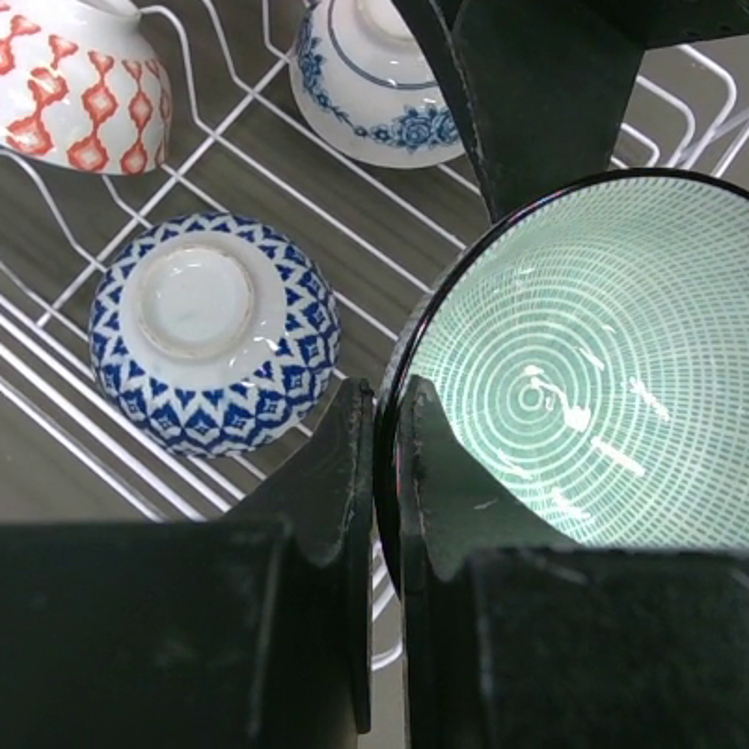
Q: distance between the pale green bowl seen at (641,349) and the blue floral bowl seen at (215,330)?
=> Approximately 0.174 m.
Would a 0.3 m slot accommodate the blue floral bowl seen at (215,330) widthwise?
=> Yes.
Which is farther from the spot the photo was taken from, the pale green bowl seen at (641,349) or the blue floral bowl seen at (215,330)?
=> The blue floral bowl.
